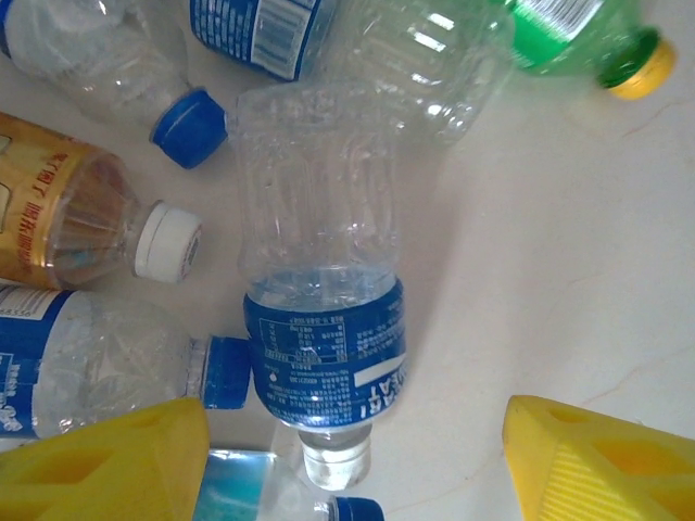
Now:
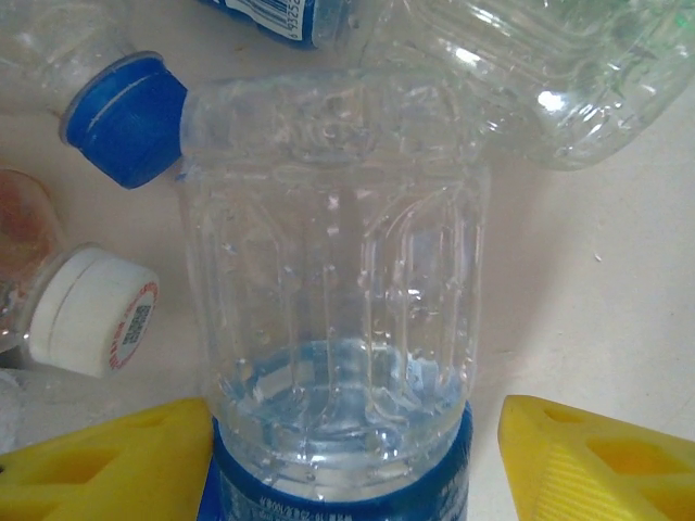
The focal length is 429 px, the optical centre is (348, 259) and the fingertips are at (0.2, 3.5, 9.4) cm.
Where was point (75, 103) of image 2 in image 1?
[162, 116]
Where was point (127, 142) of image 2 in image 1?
[190, 139]
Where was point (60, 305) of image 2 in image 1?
[154, 233]
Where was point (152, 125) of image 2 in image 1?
[204, 129]
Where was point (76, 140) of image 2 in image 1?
[159, 139]
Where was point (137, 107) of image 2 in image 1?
[196, 118]
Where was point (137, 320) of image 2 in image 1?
[193, 249]
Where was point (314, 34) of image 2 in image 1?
[300, 75]
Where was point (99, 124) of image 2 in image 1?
[175, 128]
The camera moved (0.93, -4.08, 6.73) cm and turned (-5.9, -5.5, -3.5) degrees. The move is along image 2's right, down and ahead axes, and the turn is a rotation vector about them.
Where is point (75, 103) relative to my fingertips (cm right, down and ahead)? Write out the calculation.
Match in image 1: (162, 116)
Lens distortion: small
Without the rotation = (162, 116) rotated by (5.9, 5.5, 3.5) degrees = (213, 61)
Shift in x = 213 - 75 = 138 px
Pixels from centre = 213 - 348 = -135 px
Depth = (focal length * move right - pixels from centre * move ahead) / shift = (429 * 0.93 - (-135) * 6.73) / 138 = (398.97 - (-908.55)) / 138 = 1307.52 / 138 = 9.5 cm
Right of the camera = (x - centre x) * depth / focal length = (75 - 348) * 9.5 / 429 = -6.0 cm
Down from the camera = (y - centre y) * depth / focal length = (103 - 259) * 9.5 / 429 = -3.5 cm
From the fingertips = (right, down, depth) - fingertips = (-6.0, -3.5, 9.5) - (0.2, 3.5, 9.4) = (-6.2, -7.0, 0.1) cm
Between the fingers? no
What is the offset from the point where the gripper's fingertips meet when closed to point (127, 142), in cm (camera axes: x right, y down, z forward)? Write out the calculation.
Match in image 1: (190, 139)
Lens distortion: small
Without the rotation = (190, 139) rotated by (5.9, 5.5, 3.5) degrees = (240, 86)
Shift in x = 240 - 127 = 113 px
Pixels from centre = 240 - 348 = -108 px
Depth = (focal length * move right - pixels from centre * move ahead) / shift = (429 * 0.93 - (-108) * 6.73) / 113 = (398.97 - (-726.84)) / 113 = 1125.81 / 113 = 10.0 cm
Right of the camera = (x - centre x) * depth / focal length = (127 - 348) * 10.0 / 429 = -5.2 cm
Down from the camera = (y - centre y) * depth / focal length = (142 - 259) * 10.0 / 429 = -2.7 cm
From the fingertips = (right, down, depth) - fingertips = (-5.2, -2.7, 10.0) - (0.2, 3.5, 9.4) = (-5.4, -6.2, 0.6) cm
Between the fingers? no
